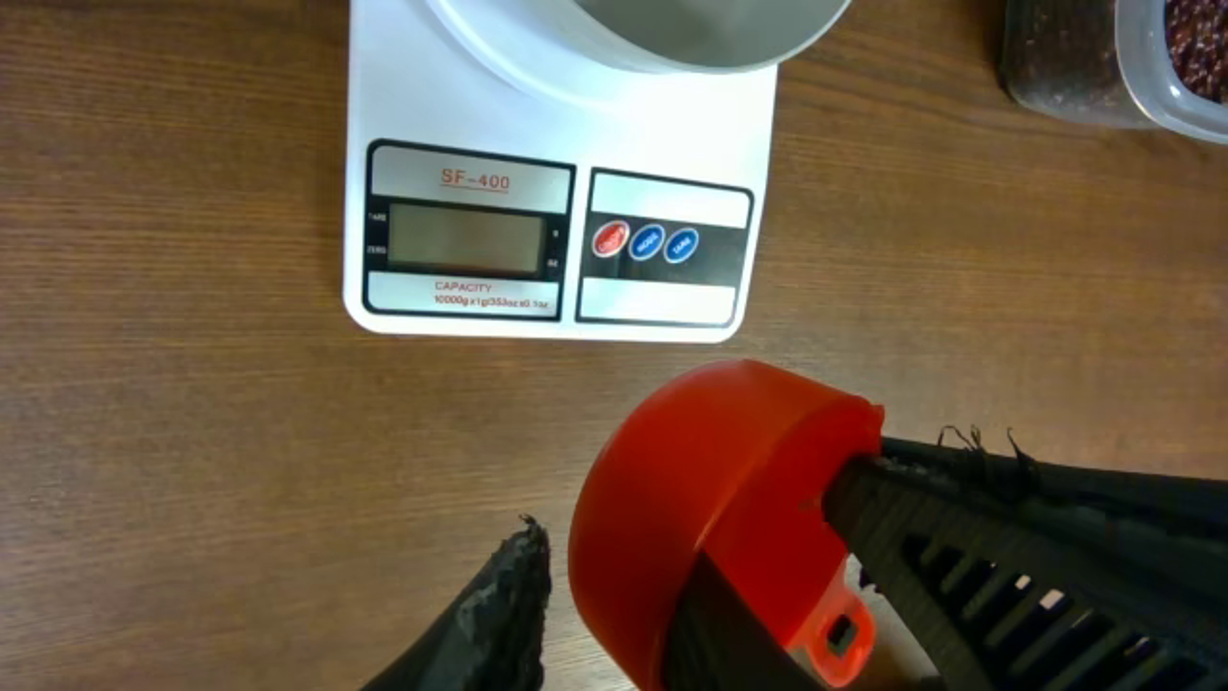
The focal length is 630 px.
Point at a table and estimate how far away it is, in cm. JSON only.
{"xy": [173, 478], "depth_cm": 20.4}
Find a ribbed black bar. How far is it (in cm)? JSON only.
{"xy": [1039, 565], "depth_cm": 9.1}
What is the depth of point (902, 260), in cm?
30.6
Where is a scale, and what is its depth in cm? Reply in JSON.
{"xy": [670, 173], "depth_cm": 23.1}
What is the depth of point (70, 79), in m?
0.18
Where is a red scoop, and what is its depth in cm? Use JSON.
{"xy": [710, 501], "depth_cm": 8.3}
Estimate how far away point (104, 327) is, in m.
0.19
